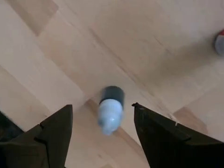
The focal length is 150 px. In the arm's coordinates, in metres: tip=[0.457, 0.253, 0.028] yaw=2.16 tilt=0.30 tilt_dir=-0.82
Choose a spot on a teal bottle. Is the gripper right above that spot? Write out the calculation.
Teal bottle: pixel (110, 110)
Where the gripper would land: (105, 110)
Error right in the image ≈ 0.004 m
Error up in the image ≈ 0.004 m
Image right, in the arm's axes = (cos(yaw), sin(yaw)) = (cos(2.16), sin(2.16)) = (-0.556, 0.831)
Image up, in the arm's axes = (-sin(yaw), cos(yaw)) = (-0.831, -0.556)
Move = error right * image right + error up * image up = 0.004 * (-0.556, 0.831) + 0.004 * (-0.831, -0.556) = (-0.006, 0.001) m
Target = tip + move = (0.457, 0.253) + (-0.006, 0.001) = (0.451, 0.254) m
Distance to move = sqrt((-0.006)^2 + 0.001^2) = 0.006 m
Lined up (within 0.02 m)? 0.006 < 0.02, so yes
